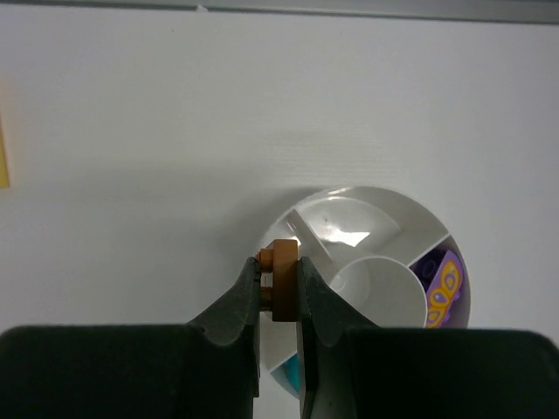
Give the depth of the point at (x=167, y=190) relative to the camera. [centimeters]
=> It's roughly 29.7 centimeters from the lens.
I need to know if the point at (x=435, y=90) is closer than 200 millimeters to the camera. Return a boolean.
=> false
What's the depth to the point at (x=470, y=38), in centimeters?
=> Around 33.1 centimeters.
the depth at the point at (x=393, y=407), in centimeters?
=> Estimated at 3.0 centimeters.
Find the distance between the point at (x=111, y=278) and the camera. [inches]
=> Approximately 11.5 inches.
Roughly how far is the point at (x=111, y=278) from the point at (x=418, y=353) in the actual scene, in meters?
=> Somewhere around 0.307 meters.
